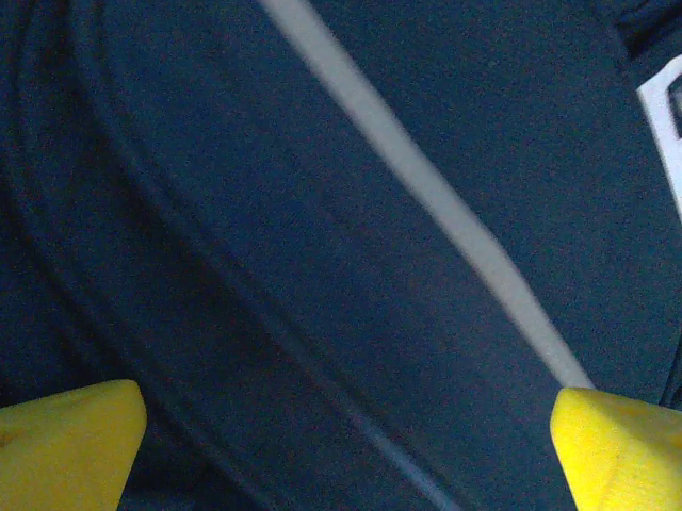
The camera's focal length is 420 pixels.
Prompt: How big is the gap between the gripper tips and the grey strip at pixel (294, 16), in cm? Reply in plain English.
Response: Straight-line range from the fingertips to the grey strip at pixel (294, 16): 10.2 centimeters.

